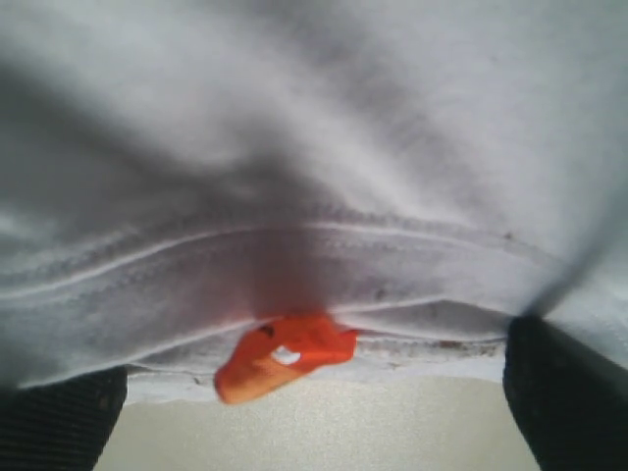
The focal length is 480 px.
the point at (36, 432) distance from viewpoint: 7.0 centimetres
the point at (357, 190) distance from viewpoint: 8.0 centimetres
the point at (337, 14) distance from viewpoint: 5.5 centimetres
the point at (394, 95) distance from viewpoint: 6.8 centimetres
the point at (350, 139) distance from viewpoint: 7.3 centimetres
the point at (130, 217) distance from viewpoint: 7.9 centimetres
